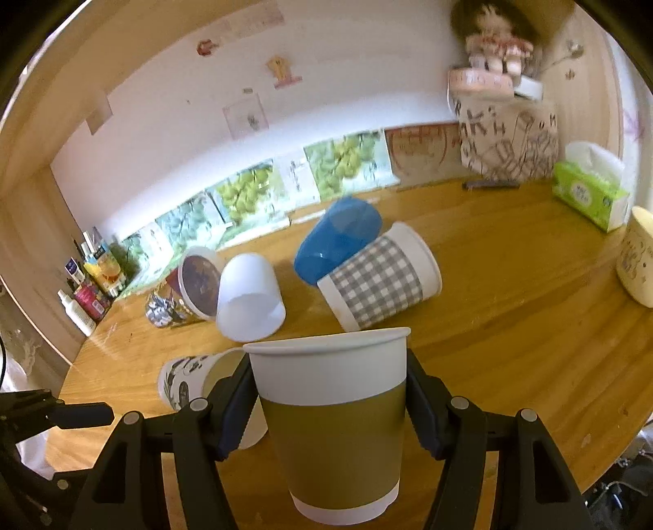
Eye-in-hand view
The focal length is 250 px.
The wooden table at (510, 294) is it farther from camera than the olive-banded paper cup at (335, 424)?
yes

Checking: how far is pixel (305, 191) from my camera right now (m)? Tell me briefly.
Pixel (305, 191) has a depth from the camera of 0.472 m.

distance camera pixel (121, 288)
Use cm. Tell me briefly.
The distance between the lens and pixel (121, 288) is 47.4 cm.

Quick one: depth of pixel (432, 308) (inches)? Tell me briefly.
The camera is separated from pixel (432, 308) by 8.3 in.

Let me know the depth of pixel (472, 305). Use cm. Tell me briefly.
Pixel (472, 305) has a depth from the camera of 19.9 cm.

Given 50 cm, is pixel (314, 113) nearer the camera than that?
yes

